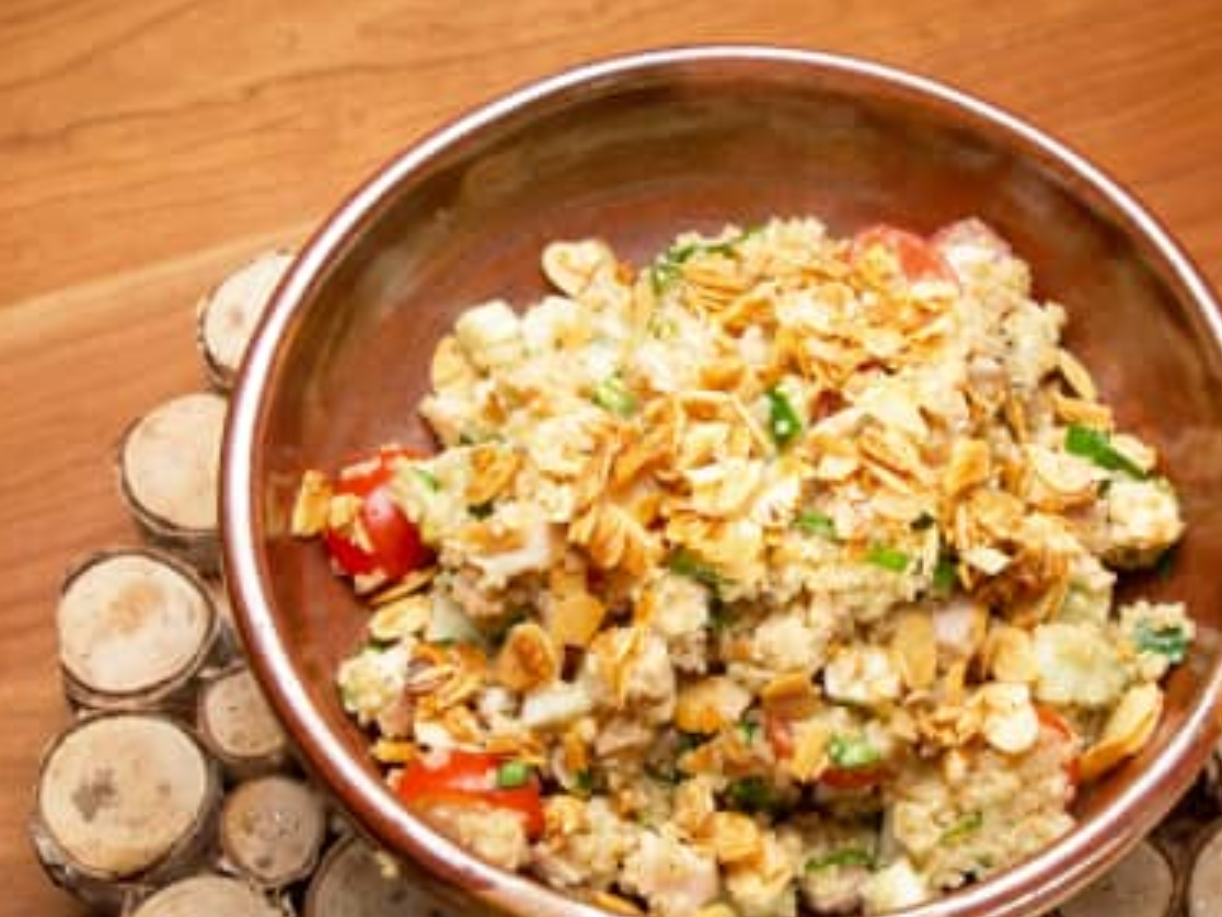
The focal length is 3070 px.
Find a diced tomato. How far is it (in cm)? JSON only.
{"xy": [471, 787], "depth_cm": 60.3}
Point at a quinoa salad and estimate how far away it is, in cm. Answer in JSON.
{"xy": [757, 573], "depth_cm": 60.1}
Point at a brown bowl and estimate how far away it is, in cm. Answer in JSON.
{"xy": [638, 205], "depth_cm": 68.6}
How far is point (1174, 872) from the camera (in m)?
0.679
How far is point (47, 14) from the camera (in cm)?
80.2
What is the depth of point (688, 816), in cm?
60.4
